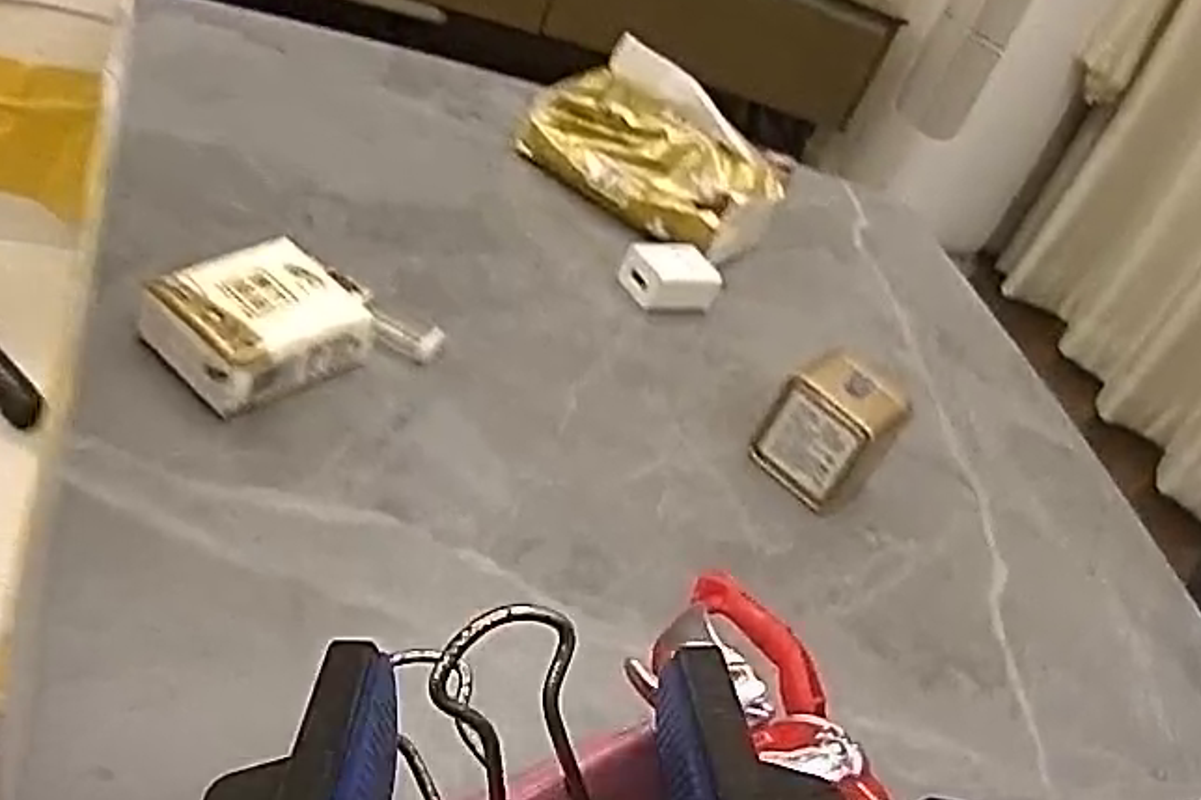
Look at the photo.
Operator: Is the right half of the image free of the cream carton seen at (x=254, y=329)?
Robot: yes
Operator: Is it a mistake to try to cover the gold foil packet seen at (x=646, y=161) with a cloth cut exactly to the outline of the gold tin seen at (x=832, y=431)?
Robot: yes
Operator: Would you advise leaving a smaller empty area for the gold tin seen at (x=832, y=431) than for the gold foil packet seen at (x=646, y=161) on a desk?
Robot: yes
